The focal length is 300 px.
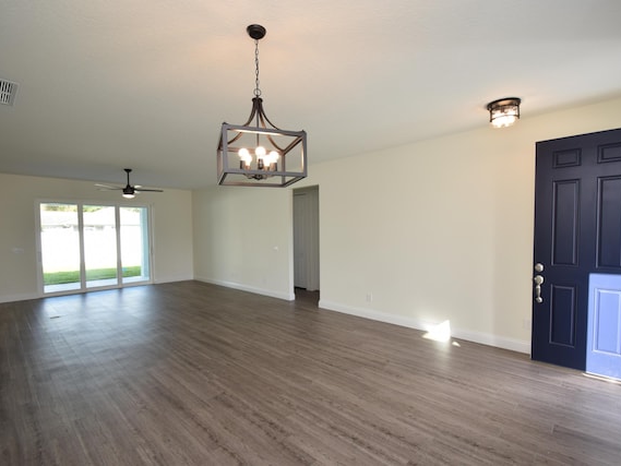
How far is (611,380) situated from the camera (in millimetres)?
2840

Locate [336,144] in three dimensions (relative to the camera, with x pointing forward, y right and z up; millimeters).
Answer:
(4349, 379, 1272)

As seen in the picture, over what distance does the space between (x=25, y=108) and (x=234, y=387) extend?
3314 mm

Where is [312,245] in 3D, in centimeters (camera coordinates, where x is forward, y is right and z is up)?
(742, 6, -29)

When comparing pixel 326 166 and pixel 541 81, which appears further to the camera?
pixel 326 166

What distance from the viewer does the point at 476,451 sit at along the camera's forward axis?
1.99 metres

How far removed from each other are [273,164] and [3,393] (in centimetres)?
330

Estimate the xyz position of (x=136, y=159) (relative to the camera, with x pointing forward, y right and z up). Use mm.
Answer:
(5100, -2912, 1229)

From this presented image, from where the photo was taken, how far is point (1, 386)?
289cm

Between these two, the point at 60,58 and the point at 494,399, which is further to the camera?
the point at 494,399

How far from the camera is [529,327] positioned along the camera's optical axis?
135 inches

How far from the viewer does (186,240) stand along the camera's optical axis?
9.12 meters

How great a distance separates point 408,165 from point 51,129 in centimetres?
450

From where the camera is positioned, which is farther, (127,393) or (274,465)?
(127,393)

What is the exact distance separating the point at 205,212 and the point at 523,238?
7525mm

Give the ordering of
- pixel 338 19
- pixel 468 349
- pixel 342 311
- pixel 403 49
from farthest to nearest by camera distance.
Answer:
1. pixel 342 311
2. pixel 468 349
3. pixel 403 49
4. pixel 338 19

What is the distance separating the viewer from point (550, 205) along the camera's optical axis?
316 centimetres

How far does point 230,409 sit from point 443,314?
297 centimetres

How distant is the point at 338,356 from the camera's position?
11.5 ft

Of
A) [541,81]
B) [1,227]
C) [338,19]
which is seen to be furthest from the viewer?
[1,227]

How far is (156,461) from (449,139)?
4409 millimetres

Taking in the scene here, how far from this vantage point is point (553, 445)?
6.65 feet

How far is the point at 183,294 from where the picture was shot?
7.10 meters
